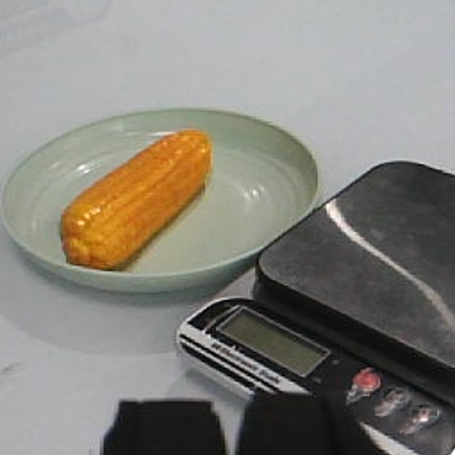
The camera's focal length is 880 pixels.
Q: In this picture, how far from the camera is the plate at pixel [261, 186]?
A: about 57.1 centimetres
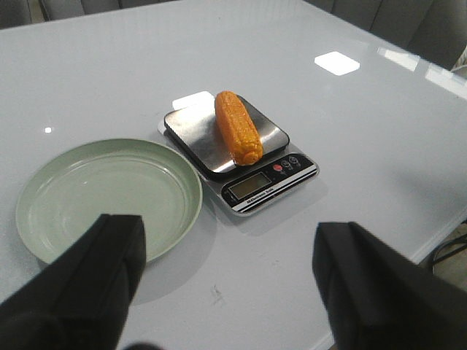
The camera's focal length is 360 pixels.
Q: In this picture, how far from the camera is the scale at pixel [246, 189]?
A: about 43.5 centimetres
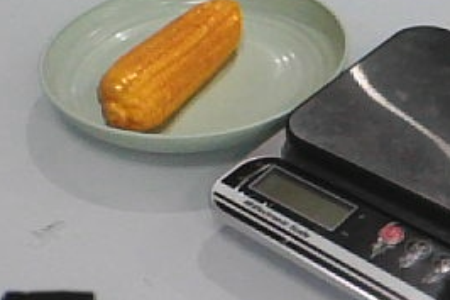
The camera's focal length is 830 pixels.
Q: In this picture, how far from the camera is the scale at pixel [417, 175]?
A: about 40.7 centimetres
